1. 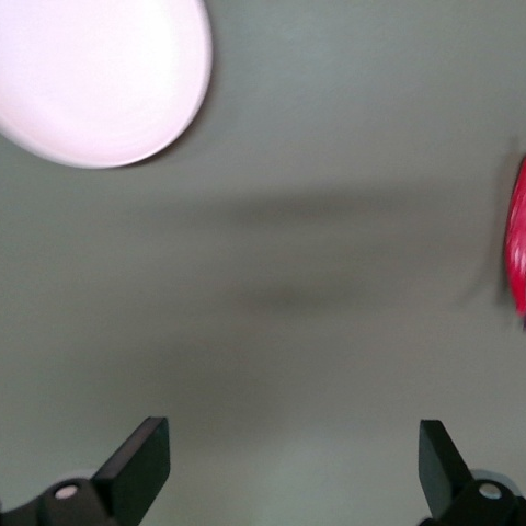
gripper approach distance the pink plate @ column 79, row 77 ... 210mm
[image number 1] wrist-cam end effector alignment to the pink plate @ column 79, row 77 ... 195mm left / 206mm up
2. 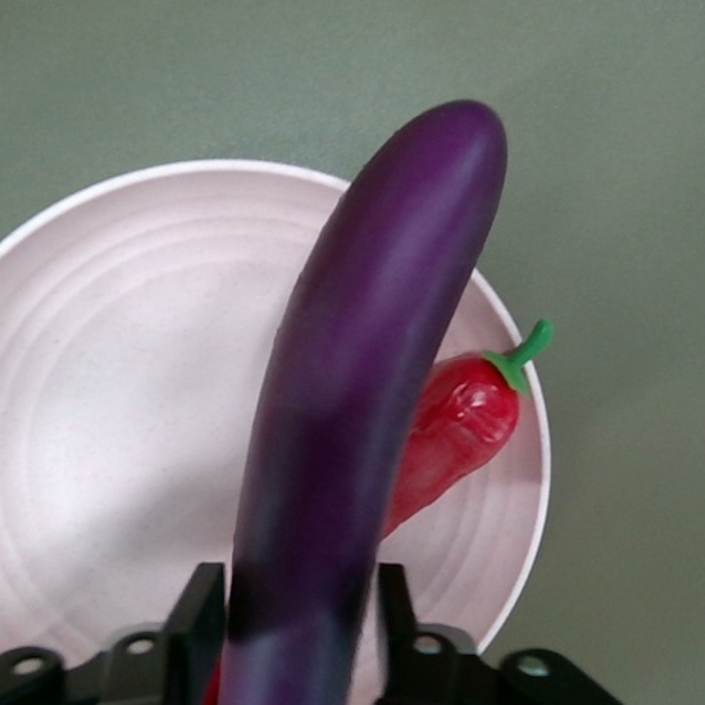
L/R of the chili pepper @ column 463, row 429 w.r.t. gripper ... Right
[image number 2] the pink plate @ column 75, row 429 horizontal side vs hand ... Left
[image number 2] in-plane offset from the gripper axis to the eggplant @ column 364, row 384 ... 16mm right / 64mm up
